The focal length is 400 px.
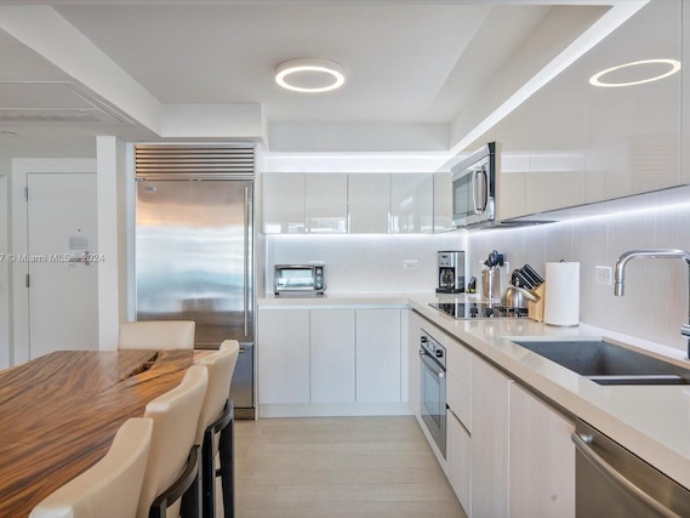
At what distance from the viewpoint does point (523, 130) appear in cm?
196

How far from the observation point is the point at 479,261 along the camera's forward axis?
11.6ft

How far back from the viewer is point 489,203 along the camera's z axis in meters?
2.30

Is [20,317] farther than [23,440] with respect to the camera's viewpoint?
Yes

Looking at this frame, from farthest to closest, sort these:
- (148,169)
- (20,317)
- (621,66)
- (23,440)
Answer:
(20,317), (148,169), (621,66), (23,440)

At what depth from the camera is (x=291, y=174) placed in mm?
3530

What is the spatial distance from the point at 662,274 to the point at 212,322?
289cm

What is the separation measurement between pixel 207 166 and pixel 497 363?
2.65m

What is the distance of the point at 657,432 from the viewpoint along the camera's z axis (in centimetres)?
82

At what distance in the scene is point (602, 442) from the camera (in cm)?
95

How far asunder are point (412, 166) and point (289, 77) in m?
1.79

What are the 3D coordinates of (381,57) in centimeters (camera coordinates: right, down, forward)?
(21, -119, 234)

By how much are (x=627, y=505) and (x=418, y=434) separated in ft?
7.34

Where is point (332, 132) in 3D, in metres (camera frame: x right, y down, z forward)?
(-0.11, -1.16, 3.62)

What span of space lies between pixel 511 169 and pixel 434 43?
81 cm

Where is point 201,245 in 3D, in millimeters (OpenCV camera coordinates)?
(-1169, -109, 3207)

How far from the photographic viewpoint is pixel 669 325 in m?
1.52

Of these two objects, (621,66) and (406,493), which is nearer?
(621,66)

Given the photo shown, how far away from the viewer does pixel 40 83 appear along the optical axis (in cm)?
200

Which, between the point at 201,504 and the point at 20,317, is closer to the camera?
the point at 201,504

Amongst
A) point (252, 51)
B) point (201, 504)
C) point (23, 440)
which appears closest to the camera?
point (23, 440)

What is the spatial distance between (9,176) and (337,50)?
138 inches

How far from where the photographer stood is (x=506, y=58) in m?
2.40
